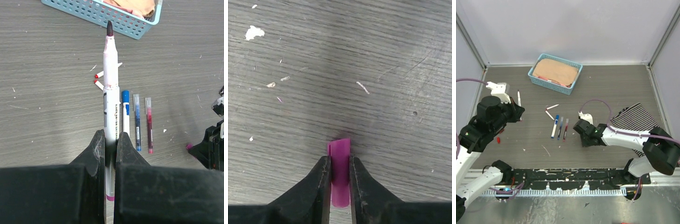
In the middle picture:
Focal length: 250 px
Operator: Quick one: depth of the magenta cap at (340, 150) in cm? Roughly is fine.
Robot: 14
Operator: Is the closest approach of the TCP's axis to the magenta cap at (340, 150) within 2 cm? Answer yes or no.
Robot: yes
